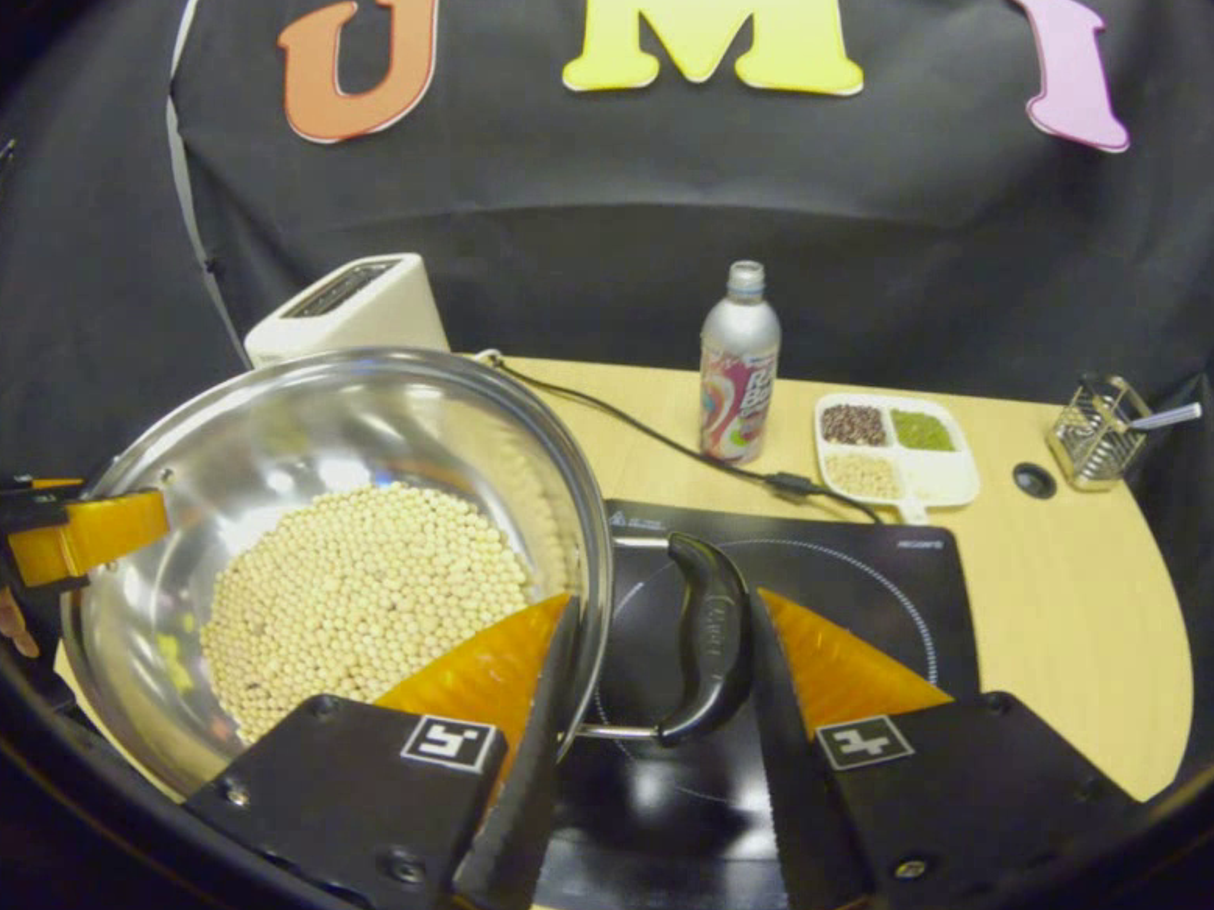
**A curtain is raised over the photo from its bottom edge. Which of the black cooktop at (812, 560) or the small bottle at (744, 329) gets covered first?**
the black cooktop

**A caption banner slides in from one edge of the photo. From which edge, bottom or top, must it come to cover the small bottle at (744, 329) before the black cooktop at (812, 560)?**
top

**Would the black cooktop at (812, 560) be cut away before the middle if you cropped the photo bit by bit from its right side?**
yes

